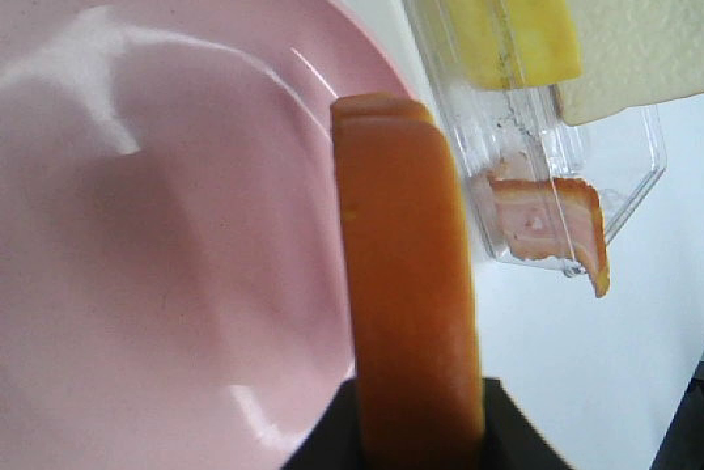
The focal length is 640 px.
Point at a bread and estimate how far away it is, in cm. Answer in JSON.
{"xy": [402, 217], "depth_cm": 9.0}
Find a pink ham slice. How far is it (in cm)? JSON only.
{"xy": [537, 227], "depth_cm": 31.3}
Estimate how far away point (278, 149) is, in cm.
23.6
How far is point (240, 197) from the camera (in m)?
0.225
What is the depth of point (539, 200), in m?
0.303
